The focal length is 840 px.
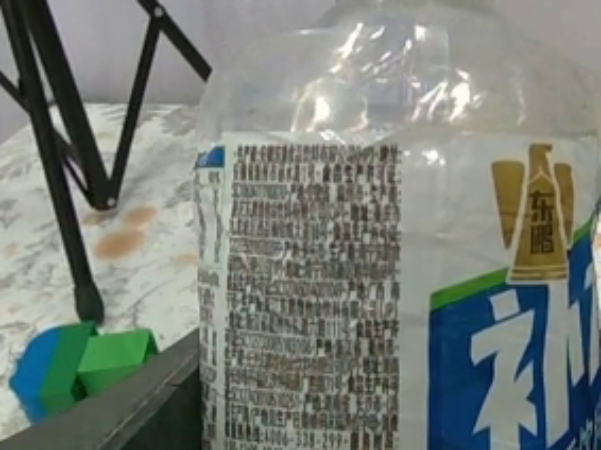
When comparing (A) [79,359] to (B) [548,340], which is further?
(A) [79,359]

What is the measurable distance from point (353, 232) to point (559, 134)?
0.031 meters

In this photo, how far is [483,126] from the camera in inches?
4.12

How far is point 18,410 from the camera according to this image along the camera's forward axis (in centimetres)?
53.3

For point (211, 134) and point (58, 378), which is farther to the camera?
point (58, 378)

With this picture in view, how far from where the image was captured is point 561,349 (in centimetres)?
10.7

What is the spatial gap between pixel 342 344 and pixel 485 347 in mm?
18

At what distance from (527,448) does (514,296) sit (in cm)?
2.0

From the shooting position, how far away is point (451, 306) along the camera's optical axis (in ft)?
0.335

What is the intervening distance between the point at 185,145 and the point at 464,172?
0.718m

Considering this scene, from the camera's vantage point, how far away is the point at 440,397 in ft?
0.335

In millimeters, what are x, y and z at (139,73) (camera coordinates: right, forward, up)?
(-129, 708, 124)

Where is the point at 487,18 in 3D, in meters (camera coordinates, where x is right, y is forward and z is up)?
(0.027, 0.118, 0.030)

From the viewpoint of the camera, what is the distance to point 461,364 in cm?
10.2

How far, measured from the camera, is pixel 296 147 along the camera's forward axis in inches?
4.23

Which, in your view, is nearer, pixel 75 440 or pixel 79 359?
pixel 75 440

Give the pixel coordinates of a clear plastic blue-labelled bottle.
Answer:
[393, 344]

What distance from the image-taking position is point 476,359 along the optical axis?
10.3 cm
